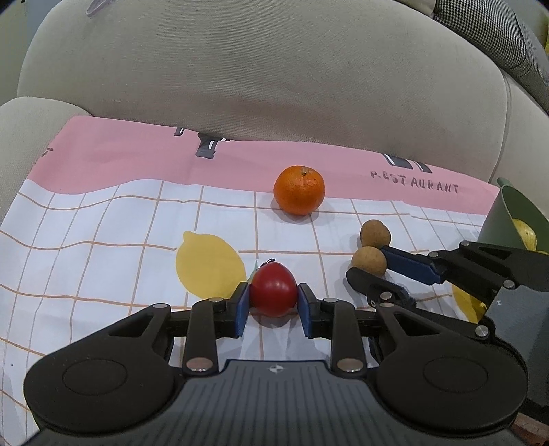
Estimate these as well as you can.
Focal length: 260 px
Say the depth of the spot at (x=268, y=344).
Around 0.146 metres.
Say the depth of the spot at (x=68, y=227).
Around 0.183 metres.
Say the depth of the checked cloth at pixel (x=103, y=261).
Around 0.160 metres.
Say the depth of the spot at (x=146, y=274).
Around 0.160 metres.
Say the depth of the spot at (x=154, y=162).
Around 0.237 metres.
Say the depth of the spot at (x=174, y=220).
Around 0.196 metres.
